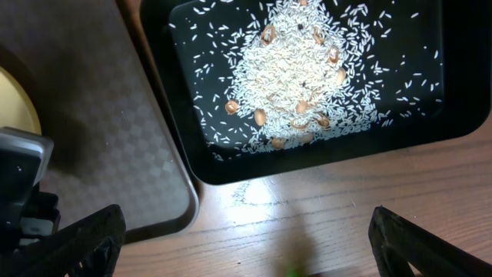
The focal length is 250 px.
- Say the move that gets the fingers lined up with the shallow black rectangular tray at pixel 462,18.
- right by 18.5 centimetres / up by 7.5 centimetres
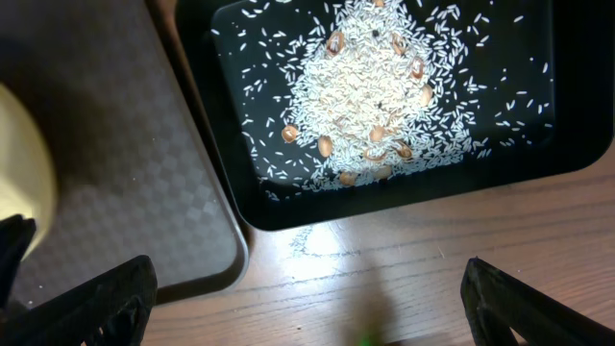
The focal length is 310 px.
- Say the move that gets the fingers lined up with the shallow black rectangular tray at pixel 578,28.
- right by 18.6 centimetres / up by 7.2 centimetres
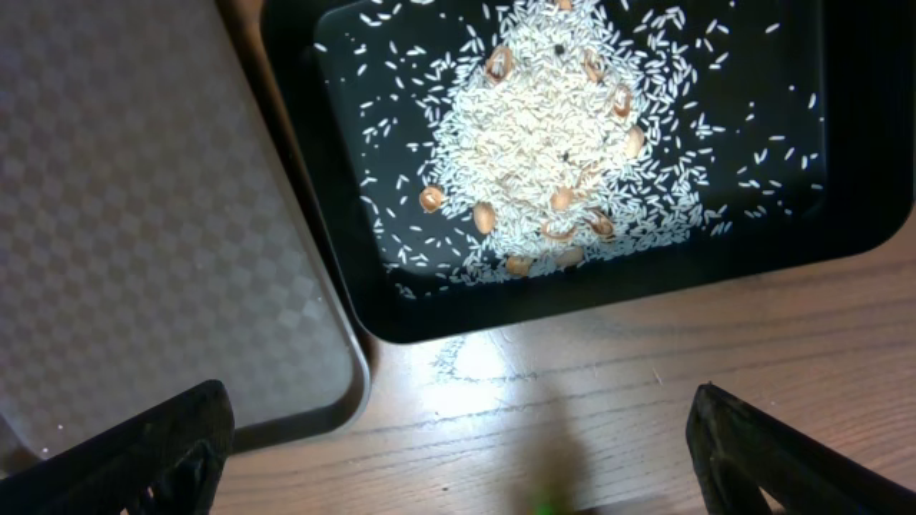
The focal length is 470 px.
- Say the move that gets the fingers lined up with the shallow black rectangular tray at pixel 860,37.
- right by 18.5 centimetres / up by 7.4 centimetres
